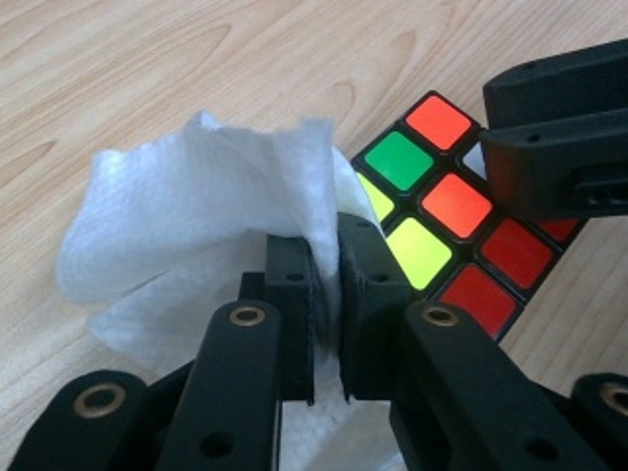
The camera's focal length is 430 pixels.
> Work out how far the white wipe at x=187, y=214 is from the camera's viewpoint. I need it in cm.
About 9.4 cm
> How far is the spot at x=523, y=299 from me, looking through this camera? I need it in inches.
About 4.1 in
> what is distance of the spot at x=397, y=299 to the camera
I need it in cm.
About 6.3 cm
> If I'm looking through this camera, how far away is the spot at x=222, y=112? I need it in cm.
About 18.1 cm
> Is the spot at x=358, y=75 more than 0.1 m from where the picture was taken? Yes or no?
Yes
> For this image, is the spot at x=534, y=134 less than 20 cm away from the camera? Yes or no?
Yes
